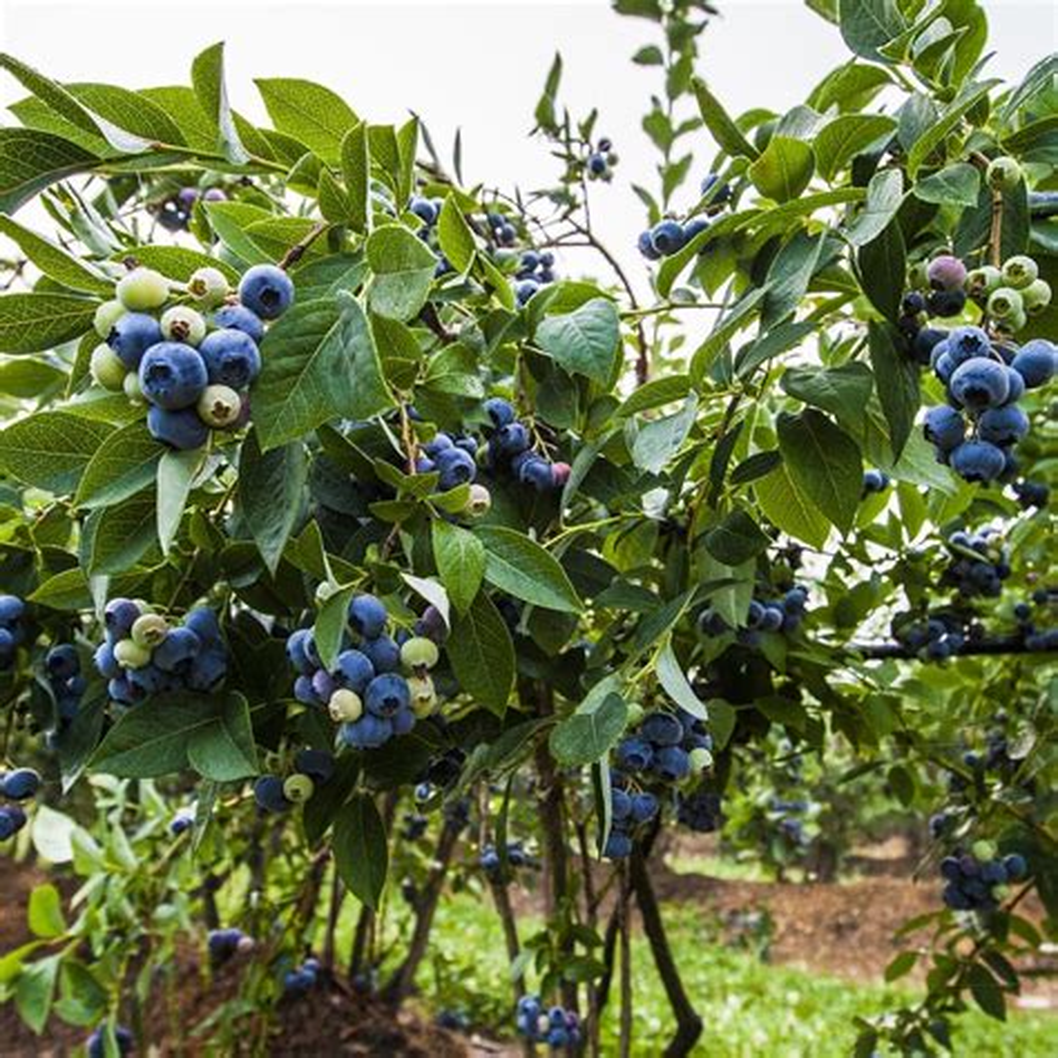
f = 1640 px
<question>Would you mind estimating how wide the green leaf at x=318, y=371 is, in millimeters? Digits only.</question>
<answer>34</answer>
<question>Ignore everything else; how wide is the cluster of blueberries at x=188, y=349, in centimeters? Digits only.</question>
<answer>5</answer>
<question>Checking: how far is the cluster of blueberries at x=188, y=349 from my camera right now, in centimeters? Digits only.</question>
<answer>40</answer>
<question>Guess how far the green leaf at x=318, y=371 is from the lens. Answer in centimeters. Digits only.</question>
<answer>41</answer>
